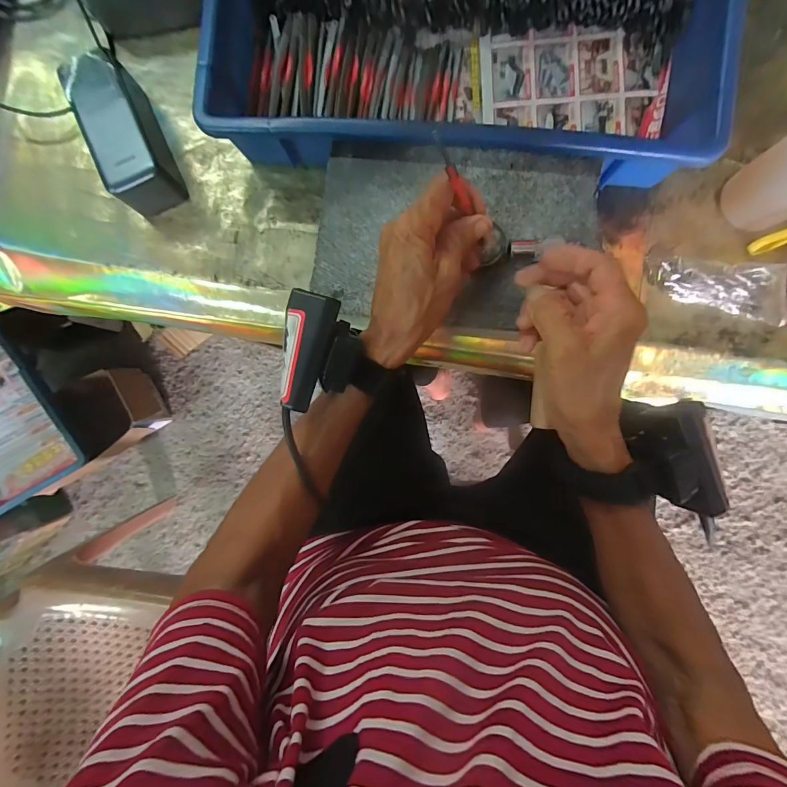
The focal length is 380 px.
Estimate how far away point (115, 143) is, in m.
0.339
